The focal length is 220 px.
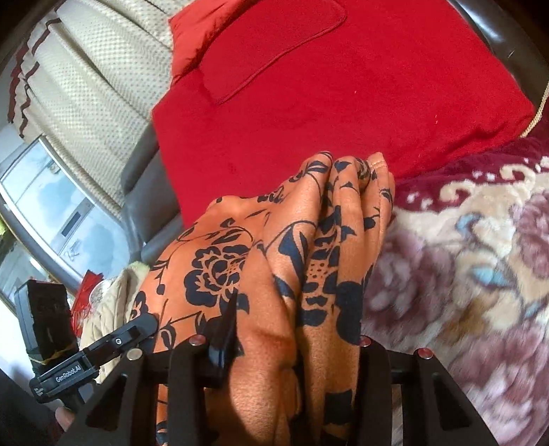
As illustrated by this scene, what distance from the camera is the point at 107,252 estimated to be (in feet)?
2.922

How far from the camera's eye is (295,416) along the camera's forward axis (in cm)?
5.7

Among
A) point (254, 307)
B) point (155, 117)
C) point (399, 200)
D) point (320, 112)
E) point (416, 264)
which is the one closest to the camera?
point (254, 307)

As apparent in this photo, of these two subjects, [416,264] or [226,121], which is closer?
[416,264]

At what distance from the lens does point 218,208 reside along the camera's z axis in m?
0.217

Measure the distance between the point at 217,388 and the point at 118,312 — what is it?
593 millimetres

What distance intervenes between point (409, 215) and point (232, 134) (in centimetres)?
33.7

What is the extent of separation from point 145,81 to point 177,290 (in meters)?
0.816

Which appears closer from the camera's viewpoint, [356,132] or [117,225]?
[356,132]

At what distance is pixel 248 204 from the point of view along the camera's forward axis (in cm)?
19.6

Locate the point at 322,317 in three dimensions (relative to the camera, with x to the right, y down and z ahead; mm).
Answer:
(18, 36, 74)

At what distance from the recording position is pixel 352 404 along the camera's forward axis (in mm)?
48

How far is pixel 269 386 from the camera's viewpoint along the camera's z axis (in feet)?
0.192

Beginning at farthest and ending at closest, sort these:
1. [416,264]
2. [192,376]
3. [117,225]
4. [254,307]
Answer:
[117,225] > [416,264] > [254,307] > [192,376]

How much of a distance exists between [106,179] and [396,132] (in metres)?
1.228

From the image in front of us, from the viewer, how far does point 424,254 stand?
6.43 inches

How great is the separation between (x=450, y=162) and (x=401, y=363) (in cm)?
27.5

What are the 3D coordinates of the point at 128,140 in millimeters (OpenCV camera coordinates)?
(-627, -366, 717)

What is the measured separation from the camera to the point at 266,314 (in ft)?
0.252

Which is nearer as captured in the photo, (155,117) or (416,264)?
(416,264)

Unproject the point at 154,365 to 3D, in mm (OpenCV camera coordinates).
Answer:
(-49, 57, 62)

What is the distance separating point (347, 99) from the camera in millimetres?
270

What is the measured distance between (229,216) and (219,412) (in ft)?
0.554
